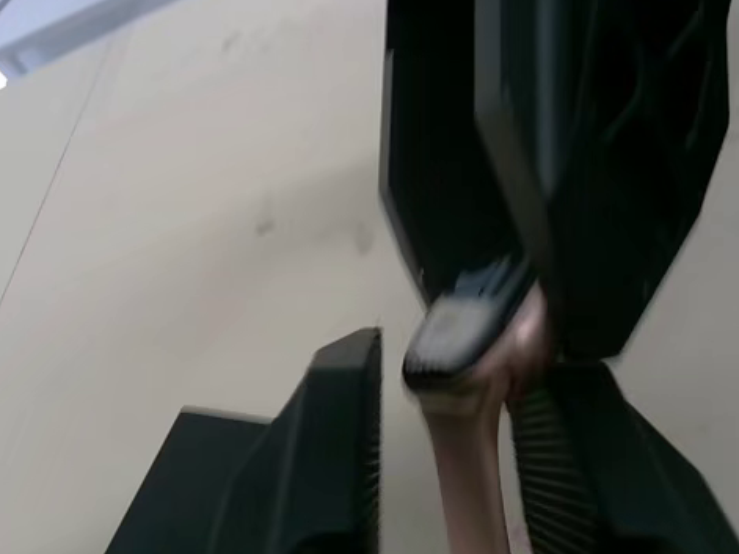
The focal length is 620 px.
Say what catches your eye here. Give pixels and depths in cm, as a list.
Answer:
- pink strap (474, 493): 8.2 cm

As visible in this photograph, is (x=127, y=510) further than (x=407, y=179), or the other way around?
(x=127, y=510)

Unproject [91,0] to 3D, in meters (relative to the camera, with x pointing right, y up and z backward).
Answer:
(-0.372, 0.369, -0.842)

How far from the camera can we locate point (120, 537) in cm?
17.4

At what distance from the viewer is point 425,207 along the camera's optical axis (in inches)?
4.25

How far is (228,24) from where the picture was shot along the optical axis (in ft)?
1.56

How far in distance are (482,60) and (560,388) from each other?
39 mm

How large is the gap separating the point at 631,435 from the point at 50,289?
0.31 m

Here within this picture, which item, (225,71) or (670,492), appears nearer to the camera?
(670,492)

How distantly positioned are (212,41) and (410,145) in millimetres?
406

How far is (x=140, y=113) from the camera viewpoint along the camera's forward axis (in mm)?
424

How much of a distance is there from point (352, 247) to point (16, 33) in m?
0.88

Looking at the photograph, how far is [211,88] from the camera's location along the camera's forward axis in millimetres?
404

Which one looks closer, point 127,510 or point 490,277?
point 490,277

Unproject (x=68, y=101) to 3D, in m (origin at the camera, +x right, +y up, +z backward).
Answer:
(-0.240, 0.139, -0.501)

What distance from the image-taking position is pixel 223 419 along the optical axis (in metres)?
0.19

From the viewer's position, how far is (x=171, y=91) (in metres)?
0.43

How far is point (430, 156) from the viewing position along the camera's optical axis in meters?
0.11
